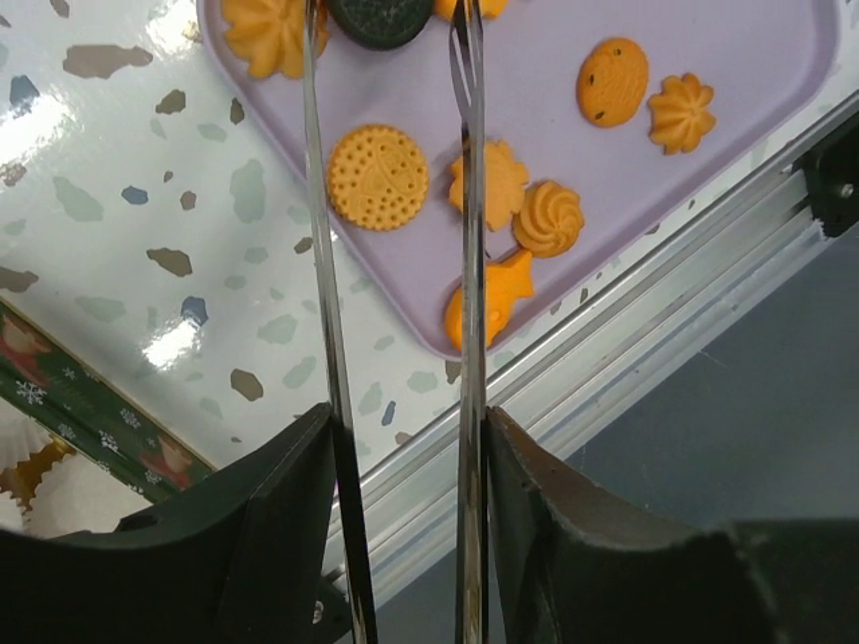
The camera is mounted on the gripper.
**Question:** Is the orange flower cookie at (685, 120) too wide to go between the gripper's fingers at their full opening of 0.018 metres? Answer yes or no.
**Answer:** Yes.

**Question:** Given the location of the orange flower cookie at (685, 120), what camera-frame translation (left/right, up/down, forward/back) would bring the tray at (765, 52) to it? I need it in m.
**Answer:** Left by 0.055 metres, down by 0.046 metres, back by 0.016 metres.

